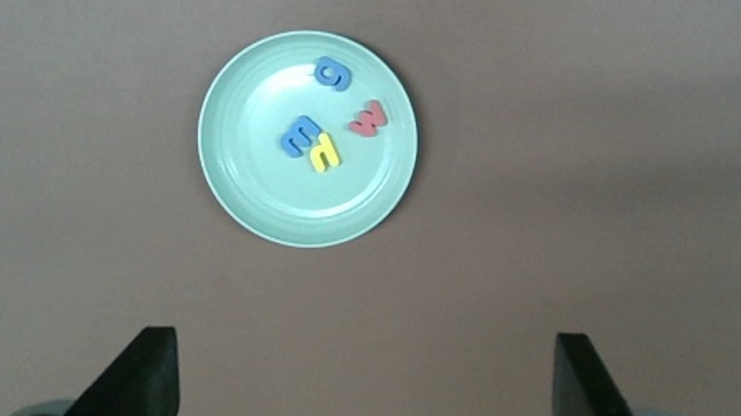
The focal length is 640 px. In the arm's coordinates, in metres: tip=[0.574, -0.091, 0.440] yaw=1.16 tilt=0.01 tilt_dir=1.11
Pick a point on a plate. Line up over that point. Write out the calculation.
Plate: at (309, 124)
Spot straight below the gripper: (390, 148)
Offset right in the picture ≈ -0.075 m
Offset up in the picture ≈ 0.023 m
Picture right, in the arm's axes = (cos(yaw), sin(yaw)) = (cos(1.16), sin(1.16)) = (0.399, 0.917)
Picture up, in the arm's axes = (-sin(yaw), cos(yaw)) = (-0.917, 0.399)
Move = offset right × picture right + offset up × picture up = -0.075 × (0.399, 0.917) + 0.023 × (-0.917, 0.399) = (-0.051, -0.060) m
Target = tip + move = (0.574, -0.091) + (-0.051, -0.060) = (0.523, -0.151) m
Length of the move = √((-0.051)² + (-0.060)²) = 0.079 m
Lined up to begin with (within 0.02 m)? 0.079 ≥ 0.02, so no
